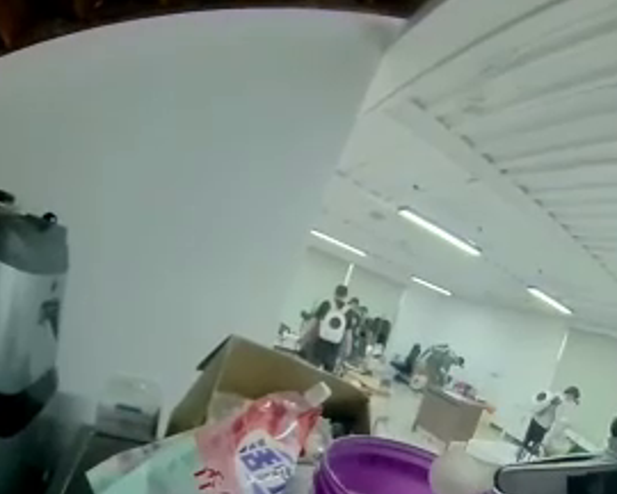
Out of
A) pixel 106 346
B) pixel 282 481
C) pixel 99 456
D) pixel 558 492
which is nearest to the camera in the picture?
pixel 558 492

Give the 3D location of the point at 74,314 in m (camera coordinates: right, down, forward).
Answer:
(-0.827, 0.193, 1.142)

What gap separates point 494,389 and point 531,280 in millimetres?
1617

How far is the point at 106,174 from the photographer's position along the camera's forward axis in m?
1.202

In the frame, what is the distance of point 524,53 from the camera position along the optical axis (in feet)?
4.889

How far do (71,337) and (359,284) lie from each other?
4.022 m

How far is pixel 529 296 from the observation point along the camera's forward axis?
13.448 ft

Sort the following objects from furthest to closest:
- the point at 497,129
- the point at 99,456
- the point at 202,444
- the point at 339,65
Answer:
the point at 497,129
the point at 339,65
the point at 99,456
the point at 202,444

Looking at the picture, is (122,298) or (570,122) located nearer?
(122,298)

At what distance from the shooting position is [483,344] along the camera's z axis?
4217 millimetres

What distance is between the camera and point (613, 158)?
1697 mm

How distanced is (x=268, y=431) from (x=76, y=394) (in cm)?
116.4

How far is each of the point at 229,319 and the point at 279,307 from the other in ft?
0.704

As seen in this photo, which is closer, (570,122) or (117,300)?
(117,300)

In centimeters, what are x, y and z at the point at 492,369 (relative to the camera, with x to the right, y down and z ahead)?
(248.1, 160.4, 402.8)

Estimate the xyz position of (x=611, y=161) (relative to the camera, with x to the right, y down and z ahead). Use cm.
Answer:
(185.0, -67.1, 171.9)

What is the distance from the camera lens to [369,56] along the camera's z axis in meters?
1.593

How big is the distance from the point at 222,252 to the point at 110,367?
591 millimetres

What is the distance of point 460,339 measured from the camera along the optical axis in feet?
14.217

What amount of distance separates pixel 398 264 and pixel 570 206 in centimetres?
263.8

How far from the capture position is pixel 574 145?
182.9cm

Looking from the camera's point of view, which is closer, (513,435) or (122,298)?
(122,298)

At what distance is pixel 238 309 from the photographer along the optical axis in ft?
4.562
